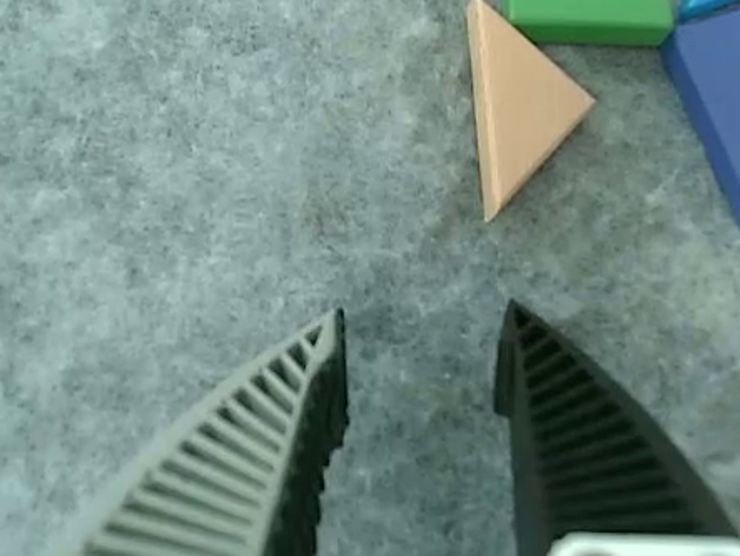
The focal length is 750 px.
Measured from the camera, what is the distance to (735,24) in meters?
0.156

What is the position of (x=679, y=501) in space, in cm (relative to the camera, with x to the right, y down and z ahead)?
(3.6, 2.6, 8.6)

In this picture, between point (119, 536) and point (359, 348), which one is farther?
point (359, 348)

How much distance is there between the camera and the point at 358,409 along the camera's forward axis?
14.7 cm

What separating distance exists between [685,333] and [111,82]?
12.9 cm

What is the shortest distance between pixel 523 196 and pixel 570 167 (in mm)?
12

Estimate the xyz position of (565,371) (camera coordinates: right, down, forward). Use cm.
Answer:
(3.0, 1.4, 11.4)

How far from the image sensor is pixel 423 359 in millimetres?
149

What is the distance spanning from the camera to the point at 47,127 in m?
0.156

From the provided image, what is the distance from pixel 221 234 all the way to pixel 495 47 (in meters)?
0.067

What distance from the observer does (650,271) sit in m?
0.154

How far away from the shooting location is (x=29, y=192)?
153mm

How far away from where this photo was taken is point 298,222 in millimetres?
154

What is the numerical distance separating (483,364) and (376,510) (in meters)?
0.034

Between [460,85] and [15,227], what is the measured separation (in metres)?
0.093

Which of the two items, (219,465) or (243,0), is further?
(243,0)

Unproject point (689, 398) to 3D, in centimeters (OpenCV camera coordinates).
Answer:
(6.4, 2.4, 15.0)

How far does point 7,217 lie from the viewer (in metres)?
0.152

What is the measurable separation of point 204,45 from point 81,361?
6.8cm

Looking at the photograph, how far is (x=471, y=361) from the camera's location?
0.149 m
